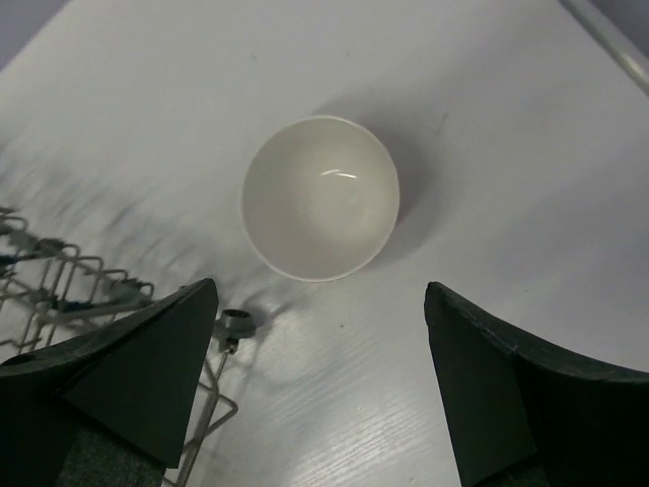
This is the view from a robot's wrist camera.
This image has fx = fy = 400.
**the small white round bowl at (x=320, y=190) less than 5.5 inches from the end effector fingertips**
no

